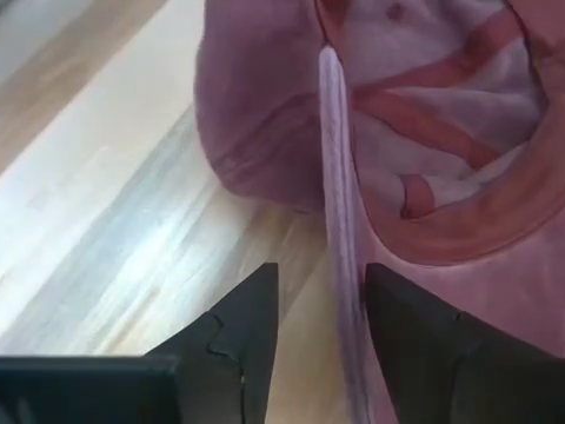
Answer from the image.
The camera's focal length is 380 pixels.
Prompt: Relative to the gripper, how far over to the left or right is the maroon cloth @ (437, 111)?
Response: Right 6.0 centimeters.

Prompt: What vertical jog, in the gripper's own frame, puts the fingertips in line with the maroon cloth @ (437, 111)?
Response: Up 4.0 centimeters.

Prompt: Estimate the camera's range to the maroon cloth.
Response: 18.2 centimeters.

